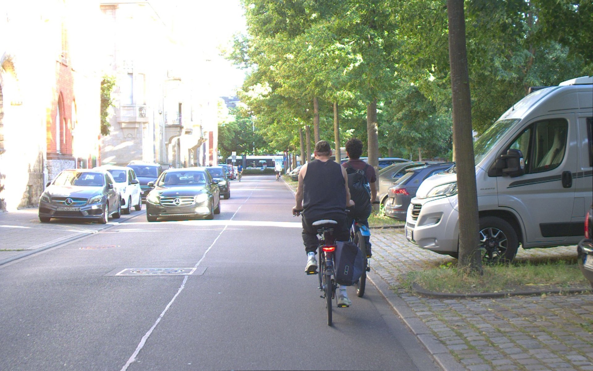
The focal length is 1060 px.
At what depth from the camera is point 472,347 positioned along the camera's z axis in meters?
8.53

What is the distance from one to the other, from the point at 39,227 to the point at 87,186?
130 inches

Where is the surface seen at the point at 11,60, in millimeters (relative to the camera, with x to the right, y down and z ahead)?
(-8235, -3492, 30782)

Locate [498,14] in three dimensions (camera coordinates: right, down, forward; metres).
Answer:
(2.24, -1.82, 11.61)

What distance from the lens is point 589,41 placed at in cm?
1234

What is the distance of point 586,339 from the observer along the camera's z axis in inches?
342

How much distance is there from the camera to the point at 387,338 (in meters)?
9.10

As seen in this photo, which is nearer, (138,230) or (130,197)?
(138,230)

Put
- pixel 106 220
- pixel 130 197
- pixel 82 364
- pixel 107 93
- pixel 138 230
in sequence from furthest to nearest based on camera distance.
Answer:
pixel 107 93, pixel 130 197, pixel 106 220, pixel 138 230, pixel 82 364

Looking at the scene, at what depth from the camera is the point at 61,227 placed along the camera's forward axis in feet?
83.6

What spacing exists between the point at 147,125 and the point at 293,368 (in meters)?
61.2

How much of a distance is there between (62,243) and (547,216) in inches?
411

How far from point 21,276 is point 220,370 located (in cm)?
711

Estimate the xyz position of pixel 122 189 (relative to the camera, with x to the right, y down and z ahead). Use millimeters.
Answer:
(-4805, 222, 29503)

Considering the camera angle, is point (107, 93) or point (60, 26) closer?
point (60, 26)

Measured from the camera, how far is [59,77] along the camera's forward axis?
38.5 meters

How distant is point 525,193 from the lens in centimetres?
1393

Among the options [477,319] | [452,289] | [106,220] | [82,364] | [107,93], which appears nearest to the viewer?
[82,364]

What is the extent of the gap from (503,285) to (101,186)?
1839cm

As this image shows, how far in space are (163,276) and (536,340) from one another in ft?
20.2

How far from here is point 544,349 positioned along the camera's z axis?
27.2 ft

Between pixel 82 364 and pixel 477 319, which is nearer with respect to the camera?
pixel 82 364

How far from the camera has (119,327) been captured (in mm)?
9670
